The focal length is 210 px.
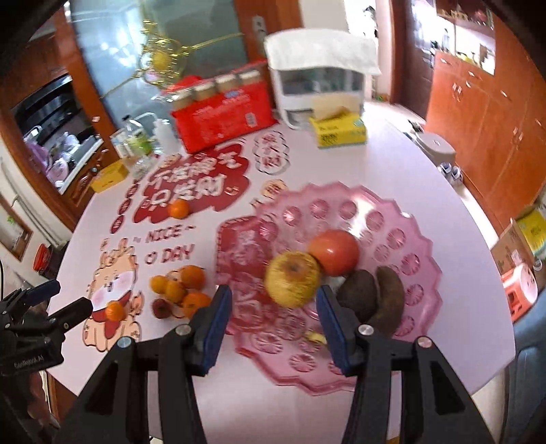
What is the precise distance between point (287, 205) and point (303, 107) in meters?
0.347

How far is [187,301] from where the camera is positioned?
0.267 meters

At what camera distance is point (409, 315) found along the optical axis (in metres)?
0.196

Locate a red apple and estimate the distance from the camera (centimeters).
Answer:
(335, 251), 24.7 centimeters

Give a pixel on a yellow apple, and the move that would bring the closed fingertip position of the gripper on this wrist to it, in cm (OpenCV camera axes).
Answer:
(293,278), offset (2.1, 1.2, 10.3)

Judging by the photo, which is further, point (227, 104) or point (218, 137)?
point (218, 137)

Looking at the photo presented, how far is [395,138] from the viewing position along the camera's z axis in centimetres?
47.3

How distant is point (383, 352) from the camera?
0.061 meters

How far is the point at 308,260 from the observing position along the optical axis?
246 millimetres

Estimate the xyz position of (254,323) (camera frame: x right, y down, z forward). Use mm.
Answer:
(-23, 103, 229)

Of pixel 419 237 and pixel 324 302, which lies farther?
pixel 419 237

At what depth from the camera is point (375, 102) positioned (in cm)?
231.1

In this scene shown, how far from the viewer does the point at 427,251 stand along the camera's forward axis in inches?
8.50

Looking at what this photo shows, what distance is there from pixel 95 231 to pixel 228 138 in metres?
0.511

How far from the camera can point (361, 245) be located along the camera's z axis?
0.293 m

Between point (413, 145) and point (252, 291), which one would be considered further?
point (413, 145)

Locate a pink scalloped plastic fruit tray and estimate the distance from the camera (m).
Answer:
[402, 239], 0.252 m

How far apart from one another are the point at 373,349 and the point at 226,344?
246mm

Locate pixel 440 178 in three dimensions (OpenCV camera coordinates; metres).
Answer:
(0.397, -0.135, 0.367)

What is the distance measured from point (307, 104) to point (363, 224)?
375mm
